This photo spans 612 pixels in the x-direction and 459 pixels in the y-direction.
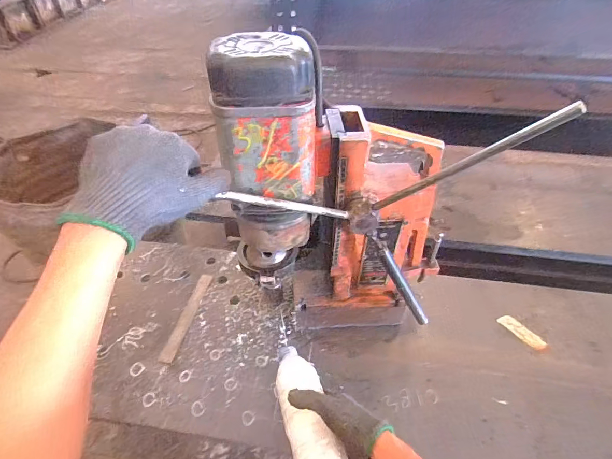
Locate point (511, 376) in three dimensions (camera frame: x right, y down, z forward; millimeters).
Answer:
(420, 302, 732)

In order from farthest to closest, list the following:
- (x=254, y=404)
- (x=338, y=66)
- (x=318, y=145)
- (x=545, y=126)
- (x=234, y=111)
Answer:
(x=338, y=66) → (x=254, y=404) → (x=318, y=145) → (x=234, y=111) → (x=545, y=126)

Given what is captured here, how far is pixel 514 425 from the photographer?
2.205ft

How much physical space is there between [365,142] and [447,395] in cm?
53.5

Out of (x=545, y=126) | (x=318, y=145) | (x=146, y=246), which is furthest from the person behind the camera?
(x=146, y=246)

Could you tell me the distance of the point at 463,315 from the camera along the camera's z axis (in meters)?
0.861

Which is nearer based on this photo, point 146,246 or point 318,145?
point 318,145

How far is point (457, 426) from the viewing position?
0.674 metres

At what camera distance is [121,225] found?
28.1 cm

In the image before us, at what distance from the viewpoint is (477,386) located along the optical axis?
72.4 cm

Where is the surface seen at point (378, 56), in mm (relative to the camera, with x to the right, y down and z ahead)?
(378, -910, 1877)

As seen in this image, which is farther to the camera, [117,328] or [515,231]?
[515,231]

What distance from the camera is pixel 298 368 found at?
24.18 inches

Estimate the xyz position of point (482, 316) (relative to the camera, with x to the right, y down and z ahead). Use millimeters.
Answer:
(424, 209, 858)

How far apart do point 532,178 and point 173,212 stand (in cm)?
127.3

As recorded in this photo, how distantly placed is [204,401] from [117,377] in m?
0.189

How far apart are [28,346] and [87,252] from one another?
7.1 centimetres

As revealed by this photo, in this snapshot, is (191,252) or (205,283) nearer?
(205,283)

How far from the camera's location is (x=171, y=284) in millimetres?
882

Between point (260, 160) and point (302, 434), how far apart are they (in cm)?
39.7

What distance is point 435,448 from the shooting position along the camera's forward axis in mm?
655

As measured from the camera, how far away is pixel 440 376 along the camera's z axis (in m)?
0.743

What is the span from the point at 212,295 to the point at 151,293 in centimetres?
14.9
